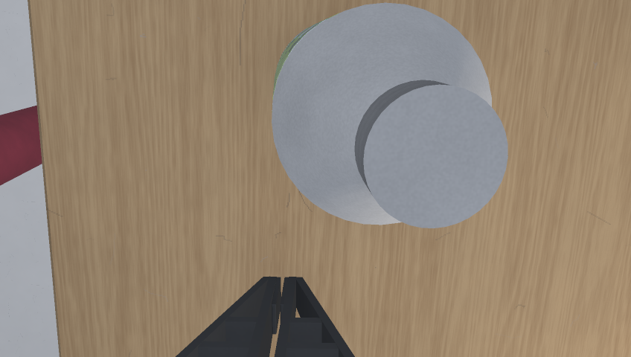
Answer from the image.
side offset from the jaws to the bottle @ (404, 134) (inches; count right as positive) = +1.0
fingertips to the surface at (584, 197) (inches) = 9.7
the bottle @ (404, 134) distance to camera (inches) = 4.2
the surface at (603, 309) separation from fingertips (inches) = 11.0
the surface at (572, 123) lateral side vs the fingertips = right
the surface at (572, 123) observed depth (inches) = 12.0
